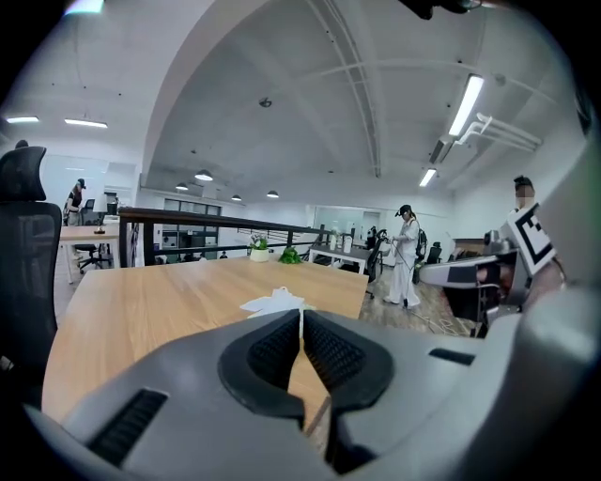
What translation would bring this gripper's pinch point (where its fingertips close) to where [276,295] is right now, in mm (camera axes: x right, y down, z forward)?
(-54, 60, 168)

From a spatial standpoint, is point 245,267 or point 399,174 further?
point 399,174

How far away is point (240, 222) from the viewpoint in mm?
1093

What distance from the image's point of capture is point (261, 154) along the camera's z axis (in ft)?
13.844

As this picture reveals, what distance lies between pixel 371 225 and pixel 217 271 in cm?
545.6

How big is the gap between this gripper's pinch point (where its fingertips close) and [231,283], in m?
0.508

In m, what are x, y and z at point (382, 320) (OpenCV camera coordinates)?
(1.100, 1.068, 1.572)

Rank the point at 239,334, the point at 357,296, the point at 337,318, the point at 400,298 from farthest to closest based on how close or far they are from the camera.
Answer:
the point at 400,298, the point at 357,296, the point at 337,318, the point at 239,334

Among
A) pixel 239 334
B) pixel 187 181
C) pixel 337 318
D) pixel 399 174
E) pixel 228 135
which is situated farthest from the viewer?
pixel 187 181

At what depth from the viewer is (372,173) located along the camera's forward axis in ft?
15.140

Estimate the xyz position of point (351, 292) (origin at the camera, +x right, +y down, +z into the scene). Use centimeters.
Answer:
(22.8, 23.0, 57.8)

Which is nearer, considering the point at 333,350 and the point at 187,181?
the point at 333,350

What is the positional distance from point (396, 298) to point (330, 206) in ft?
13.259

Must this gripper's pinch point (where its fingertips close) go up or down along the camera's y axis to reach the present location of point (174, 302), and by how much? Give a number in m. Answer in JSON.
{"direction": "down", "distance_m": 0.126}

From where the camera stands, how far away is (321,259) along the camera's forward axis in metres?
3.103

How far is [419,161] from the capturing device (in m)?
3.074

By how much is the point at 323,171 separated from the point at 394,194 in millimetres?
2816

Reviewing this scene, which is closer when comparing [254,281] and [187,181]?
[254,281]

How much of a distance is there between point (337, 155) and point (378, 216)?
8.800 feet

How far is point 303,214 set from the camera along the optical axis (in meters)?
5.616

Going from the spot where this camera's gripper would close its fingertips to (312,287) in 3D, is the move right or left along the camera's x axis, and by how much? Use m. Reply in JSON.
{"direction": "right", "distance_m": 0.048}

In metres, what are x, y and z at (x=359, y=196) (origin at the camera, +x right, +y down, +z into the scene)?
(2.216, -1.603, 4.914)

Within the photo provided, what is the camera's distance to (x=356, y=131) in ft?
9.186

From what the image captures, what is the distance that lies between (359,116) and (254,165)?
3.996 metres

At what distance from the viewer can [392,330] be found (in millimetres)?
60

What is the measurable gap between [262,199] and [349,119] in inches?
188.89

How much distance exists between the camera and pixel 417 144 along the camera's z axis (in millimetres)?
2481
